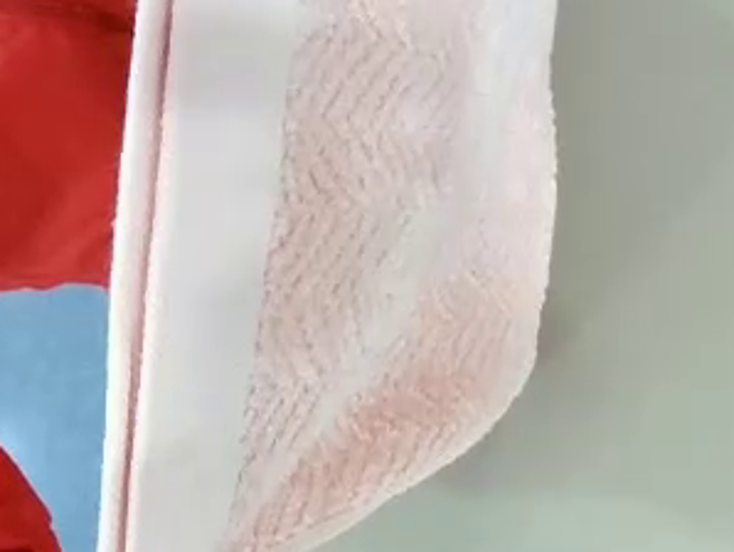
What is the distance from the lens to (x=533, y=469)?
602 millimetres

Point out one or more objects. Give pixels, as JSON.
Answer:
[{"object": "towel", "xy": [333, 178]}]

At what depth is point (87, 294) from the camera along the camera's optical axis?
192.6cm

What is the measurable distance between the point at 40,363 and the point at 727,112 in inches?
70.63

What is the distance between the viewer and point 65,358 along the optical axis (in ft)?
6.45

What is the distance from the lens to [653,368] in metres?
0.57

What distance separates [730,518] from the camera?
1.786 ft

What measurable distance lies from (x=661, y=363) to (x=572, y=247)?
3.77 inches

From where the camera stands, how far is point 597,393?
582mm

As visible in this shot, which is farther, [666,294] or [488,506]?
[488,506]

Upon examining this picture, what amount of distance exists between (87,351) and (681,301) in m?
1.61

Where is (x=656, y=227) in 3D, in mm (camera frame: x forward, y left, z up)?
(563, -189, 33)

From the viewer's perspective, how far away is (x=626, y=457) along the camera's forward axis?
0.57 m

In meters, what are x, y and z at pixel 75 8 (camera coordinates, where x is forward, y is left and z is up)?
(0.560, 0.190, 0.183)

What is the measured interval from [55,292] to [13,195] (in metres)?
1.49

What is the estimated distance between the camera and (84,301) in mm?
1927
